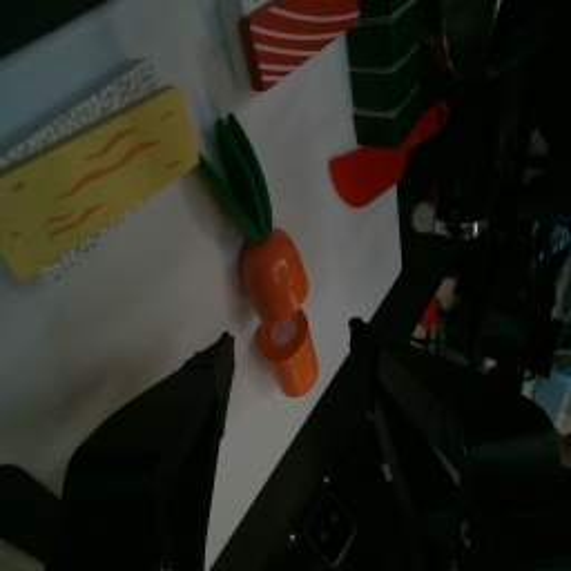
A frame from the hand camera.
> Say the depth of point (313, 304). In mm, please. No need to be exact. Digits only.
277
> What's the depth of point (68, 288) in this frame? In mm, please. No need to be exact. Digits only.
152
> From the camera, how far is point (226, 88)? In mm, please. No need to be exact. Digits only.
179
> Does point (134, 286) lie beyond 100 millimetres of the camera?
yep
